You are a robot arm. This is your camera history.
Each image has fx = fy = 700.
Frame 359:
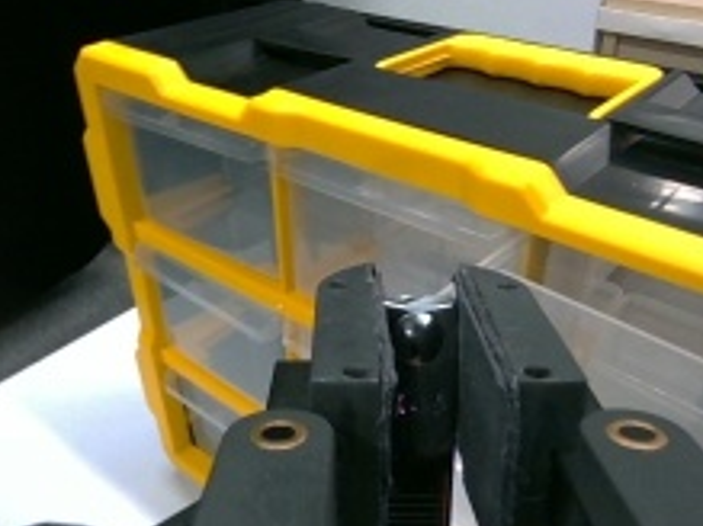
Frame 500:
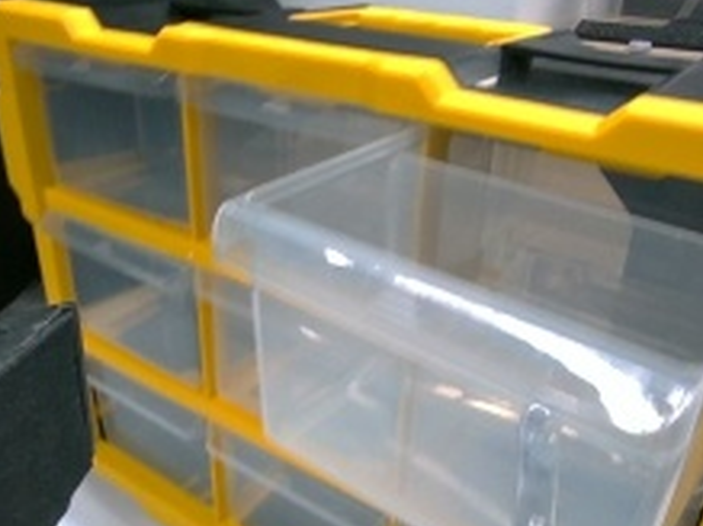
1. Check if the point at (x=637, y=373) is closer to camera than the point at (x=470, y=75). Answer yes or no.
yes
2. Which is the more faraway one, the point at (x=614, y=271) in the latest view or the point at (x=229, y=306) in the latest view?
the point at (x=229, y=306) in the latest view
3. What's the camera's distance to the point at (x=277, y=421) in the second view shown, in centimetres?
20.7 centimeters
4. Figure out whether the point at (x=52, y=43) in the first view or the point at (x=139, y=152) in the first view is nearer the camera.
the point at (x=139, y=152) in the first view
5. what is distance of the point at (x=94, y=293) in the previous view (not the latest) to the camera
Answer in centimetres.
178.8 centimeters
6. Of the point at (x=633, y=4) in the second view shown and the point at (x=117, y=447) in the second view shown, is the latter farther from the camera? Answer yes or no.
no
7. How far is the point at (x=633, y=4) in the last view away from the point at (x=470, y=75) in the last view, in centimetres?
189.5 centimeters
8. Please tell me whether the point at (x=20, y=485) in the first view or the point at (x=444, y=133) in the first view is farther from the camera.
the point at (x=20, y=485) in the first view
